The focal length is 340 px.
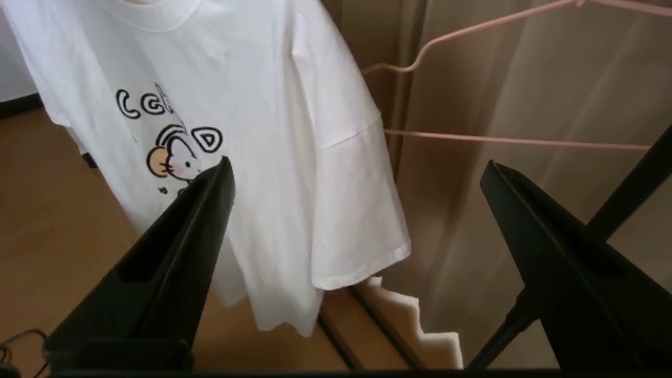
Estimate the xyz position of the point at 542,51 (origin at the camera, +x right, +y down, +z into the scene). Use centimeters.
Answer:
(29.4, -19.0, 45.7)

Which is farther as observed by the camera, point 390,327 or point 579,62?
point 390,327

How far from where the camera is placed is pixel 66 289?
1.179m

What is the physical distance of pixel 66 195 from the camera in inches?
58.17

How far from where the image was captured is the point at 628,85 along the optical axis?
0.400 meters

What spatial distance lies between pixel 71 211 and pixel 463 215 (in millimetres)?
1548

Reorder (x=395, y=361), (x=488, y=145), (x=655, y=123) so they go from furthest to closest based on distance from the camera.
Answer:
(x=395, y=361) > (x=488, y=145) > (x=655, y=123)

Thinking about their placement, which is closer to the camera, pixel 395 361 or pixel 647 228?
pixel 647 228

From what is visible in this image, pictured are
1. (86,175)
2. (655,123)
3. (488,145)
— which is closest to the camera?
(655,123)

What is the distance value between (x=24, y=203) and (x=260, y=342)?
124.9 centimetres

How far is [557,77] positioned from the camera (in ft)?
1.502

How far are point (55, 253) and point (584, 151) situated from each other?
1661 millimetres

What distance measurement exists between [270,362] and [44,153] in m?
1.569

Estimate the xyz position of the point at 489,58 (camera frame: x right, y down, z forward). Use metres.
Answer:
(0.251, -0.206, 0.523)

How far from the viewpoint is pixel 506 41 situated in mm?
488

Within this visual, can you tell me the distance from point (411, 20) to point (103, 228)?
54.64 inches

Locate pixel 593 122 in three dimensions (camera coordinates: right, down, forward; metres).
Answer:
(0.361, -0.091, 0.450)

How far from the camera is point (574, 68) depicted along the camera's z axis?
43.6 centimetres

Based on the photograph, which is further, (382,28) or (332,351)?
(332,351)

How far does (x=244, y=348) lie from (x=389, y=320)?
482mm

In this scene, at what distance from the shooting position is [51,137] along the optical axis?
1759 millimetres

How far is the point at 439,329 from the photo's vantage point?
3.616ft

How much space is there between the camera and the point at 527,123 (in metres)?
0.528
